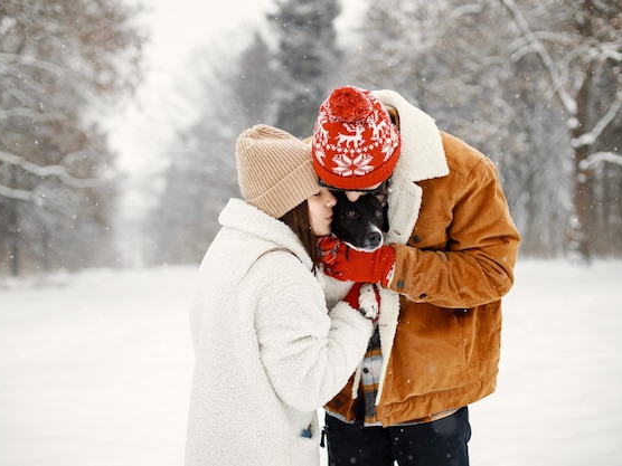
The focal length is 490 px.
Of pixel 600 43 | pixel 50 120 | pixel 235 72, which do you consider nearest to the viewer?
pixel 600 43

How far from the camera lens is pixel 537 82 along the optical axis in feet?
48.4

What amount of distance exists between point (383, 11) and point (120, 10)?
7678 mm

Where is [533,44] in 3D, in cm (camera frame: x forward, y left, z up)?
(1245, -559, 476)

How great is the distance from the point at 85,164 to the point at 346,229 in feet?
46.5

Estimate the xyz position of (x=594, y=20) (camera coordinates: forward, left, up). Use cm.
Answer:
(913, -522, 392)

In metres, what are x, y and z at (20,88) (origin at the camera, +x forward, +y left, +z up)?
(10.17, 6.07, 3.02)

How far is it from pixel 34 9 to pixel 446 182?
891cm

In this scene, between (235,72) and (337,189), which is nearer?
(337,189)

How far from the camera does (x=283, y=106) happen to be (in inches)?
797

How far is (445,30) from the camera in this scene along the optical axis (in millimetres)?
13051

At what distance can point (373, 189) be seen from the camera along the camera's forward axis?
183 centimetres

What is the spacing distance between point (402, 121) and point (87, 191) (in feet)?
46.4

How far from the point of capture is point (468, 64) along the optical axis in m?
14.0

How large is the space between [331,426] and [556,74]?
12.6 metres

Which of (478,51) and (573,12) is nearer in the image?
(573,12)

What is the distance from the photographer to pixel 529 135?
56.5 feet

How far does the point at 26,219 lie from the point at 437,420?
20.8 meters

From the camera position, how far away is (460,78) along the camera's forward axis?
540 inches

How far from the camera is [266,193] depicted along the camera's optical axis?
1683mm

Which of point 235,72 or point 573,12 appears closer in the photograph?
point 573,12

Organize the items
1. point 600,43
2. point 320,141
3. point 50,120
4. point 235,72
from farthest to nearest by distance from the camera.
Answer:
point 235,72 > point 50,120 > point 600,43 > point 320,141

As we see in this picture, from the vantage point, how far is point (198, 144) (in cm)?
2395
